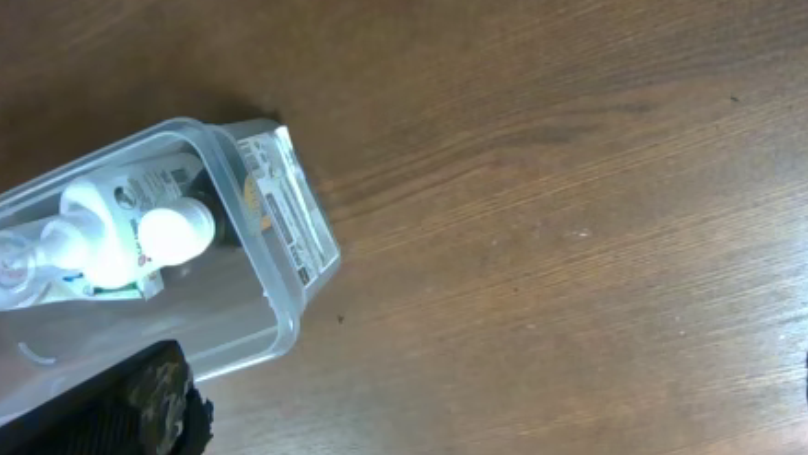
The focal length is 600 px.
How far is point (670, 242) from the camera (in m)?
0.365
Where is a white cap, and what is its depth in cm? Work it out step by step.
Location: (175, 229)
Edge pixels: (141, 247), (212, 217)
Size in pixels = √((212 - 141)² + (247 - 217)²) = 77 px
Actual size ≈ 3.6 cm
Distance from the camera = focal length × actual size / size in pixels = 600 × 3.6 / 77 = 28.1 cm
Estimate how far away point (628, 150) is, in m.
0.358
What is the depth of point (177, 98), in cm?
40.0
